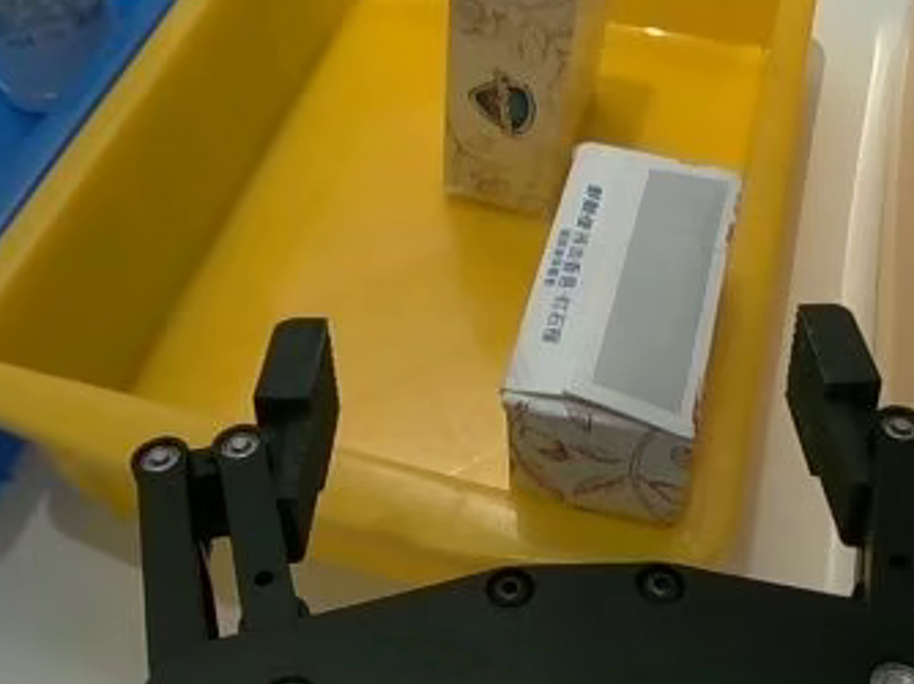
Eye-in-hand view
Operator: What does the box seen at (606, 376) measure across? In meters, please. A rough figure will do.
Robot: ~0.03 m
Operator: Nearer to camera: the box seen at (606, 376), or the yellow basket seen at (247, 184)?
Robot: the box
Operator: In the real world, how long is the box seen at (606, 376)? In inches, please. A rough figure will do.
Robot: ~3 in
